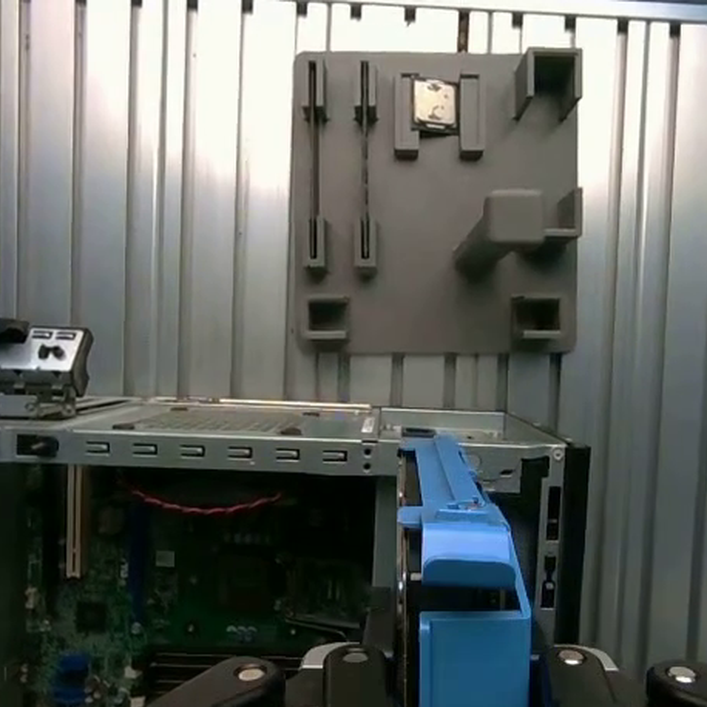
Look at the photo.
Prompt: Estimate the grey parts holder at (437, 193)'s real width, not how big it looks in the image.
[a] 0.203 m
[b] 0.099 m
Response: [a] 0.203 m

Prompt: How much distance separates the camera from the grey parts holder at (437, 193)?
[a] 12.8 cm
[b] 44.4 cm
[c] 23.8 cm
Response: [b] 44.4 cm

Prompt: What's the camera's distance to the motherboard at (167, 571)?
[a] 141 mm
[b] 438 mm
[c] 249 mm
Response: [b] 438 mm

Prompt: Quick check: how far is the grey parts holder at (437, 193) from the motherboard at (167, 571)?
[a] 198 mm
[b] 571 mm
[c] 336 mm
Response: [c] 336 mm

